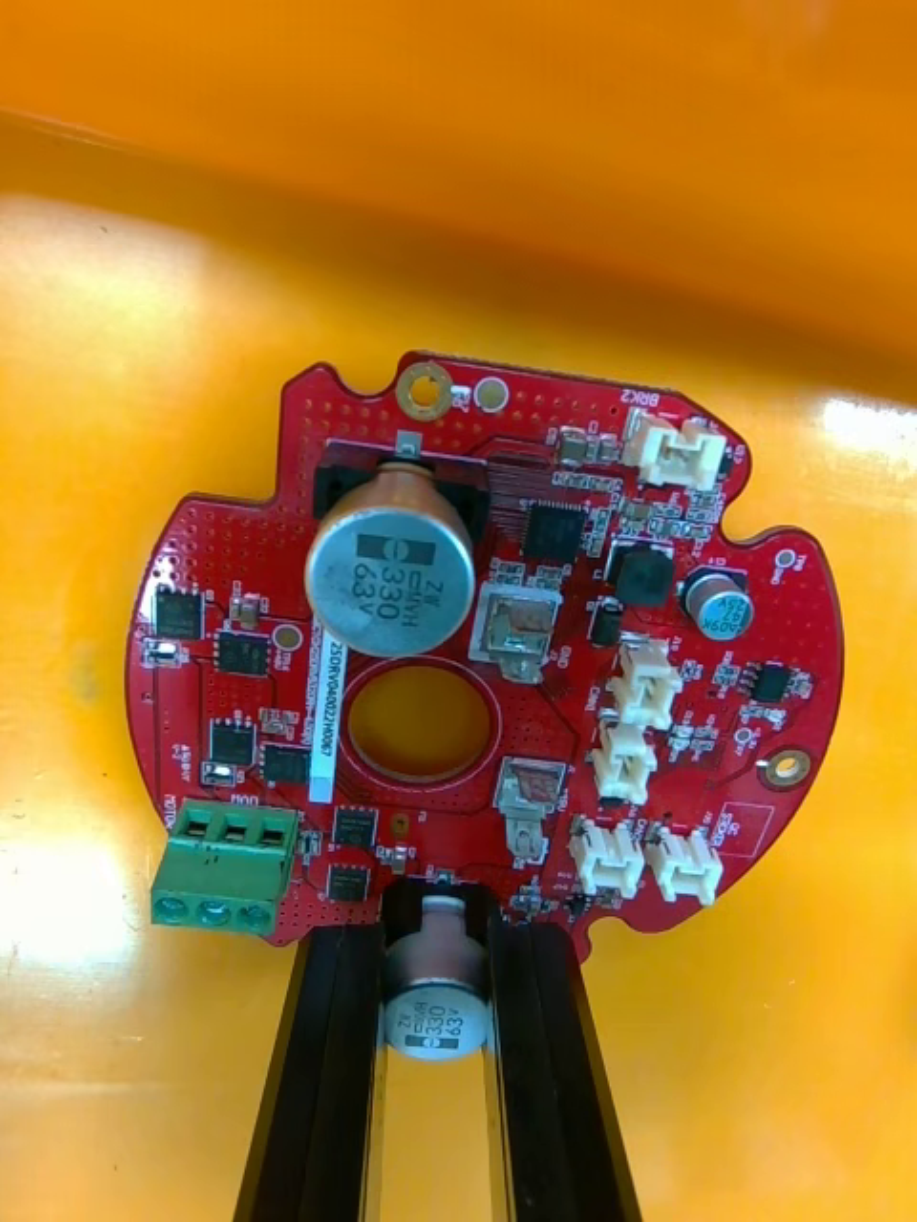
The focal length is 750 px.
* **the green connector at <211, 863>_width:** 1.6 cm
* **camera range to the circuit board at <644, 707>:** 9.6 cm
